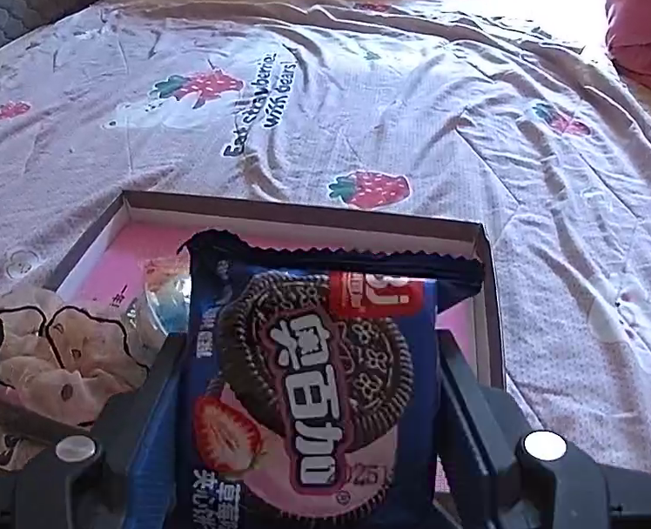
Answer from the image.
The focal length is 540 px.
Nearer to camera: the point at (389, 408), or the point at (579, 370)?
The point at (389, 408)

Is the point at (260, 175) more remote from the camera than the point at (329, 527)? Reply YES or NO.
YES

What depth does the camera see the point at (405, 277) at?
10.8 centimetres

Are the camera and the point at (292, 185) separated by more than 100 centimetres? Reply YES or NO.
NO

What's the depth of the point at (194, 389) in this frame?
10.2 centimetres

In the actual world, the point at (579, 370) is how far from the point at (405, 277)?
27.5 centimetres

